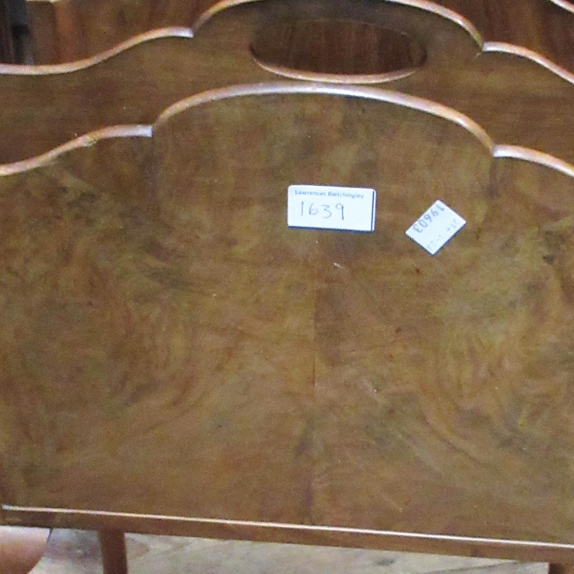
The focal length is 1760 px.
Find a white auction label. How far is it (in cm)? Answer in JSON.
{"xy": [330, 206], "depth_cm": 85.6}
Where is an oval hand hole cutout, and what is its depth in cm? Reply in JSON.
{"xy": [336, 51], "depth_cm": 109.2}
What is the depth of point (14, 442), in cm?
95.1
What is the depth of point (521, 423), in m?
0.920
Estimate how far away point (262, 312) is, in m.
0.895
